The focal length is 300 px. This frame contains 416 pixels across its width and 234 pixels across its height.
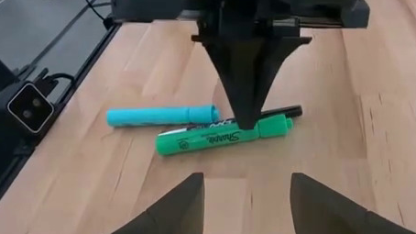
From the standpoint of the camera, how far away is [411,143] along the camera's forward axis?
21.8 cm

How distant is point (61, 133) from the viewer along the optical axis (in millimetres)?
338

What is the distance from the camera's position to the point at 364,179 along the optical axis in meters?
0.21

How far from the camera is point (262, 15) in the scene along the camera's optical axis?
19.9 centimetres

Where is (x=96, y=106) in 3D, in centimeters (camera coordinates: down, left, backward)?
(-1.1, 13.0, -35.7)

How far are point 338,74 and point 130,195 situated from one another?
0.23 meters

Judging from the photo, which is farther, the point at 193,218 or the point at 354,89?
the point at 354,89

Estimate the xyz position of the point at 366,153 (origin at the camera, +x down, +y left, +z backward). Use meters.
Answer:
(0.028, -0.122, -0.222)

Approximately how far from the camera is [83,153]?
1.004 feet

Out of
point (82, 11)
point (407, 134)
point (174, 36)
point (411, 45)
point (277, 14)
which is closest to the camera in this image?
point (277, 14)

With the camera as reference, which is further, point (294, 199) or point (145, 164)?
point (145, 164)

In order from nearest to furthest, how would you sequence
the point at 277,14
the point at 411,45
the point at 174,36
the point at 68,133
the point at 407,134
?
the point at 277,14 → the point at 407,134 → the point at 411,45 → the point at 68,133 → the point at 174,36

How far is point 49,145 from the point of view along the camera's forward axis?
0.33 meters

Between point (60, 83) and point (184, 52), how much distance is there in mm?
162

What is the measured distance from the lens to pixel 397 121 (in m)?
0.24

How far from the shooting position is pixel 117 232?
0.206ft

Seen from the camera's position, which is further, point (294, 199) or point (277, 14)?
point (277, 14)

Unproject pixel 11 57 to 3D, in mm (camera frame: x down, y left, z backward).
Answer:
(-503, 1671, -2636)

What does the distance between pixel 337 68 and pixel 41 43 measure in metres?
2.91

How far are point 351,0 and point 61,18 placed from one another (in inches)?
130.68

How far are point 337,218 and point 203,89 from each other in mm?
269

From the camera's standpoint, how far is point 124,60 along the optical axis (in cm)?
41.8

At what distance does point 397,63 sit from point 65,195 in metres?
0.34
